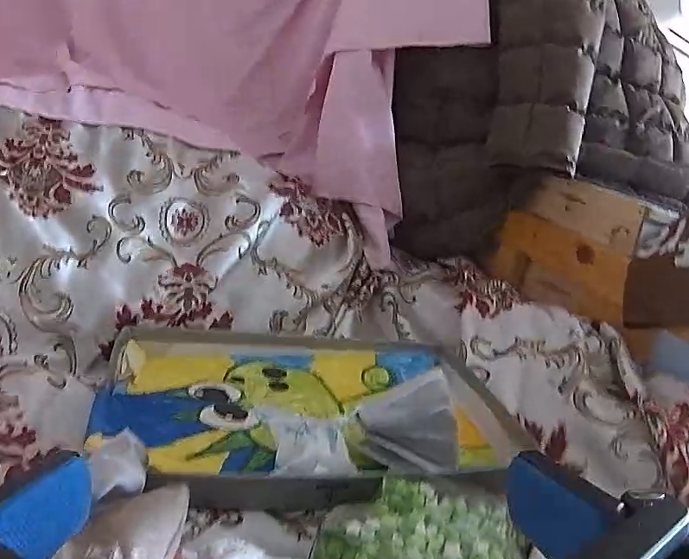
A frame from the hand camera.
Question: depth from camera for the brown quilted jacket at (x=551, y=52)
Answer: Approx. 85.4 centimeters

Question: Can you tell how far the green nubbly cloth at (x=422, y=540) is from the camera?
Answer: Approx. 39.8 centimeters

Question: How far away does the shallow grey tray at (x=318, y=488) sit from the point where this was shot?
Answer: Approx. 45.0 centimeters

Question: which is nearer, the spot at (x=114, y=193) or the spot at (x=538, y=290)
Answer: The spot at (x=114, y=193)

Question: How much larger is the depth of the spot at (x=372, y=225) than that of the spot at (x=538, y=517)?
Answer: Approx. 83.2 centimeters

Question: How far away does the spot at (x=486, y=3) sit from the point where this was shot?
Answer: Approx. 91.5 centimeters

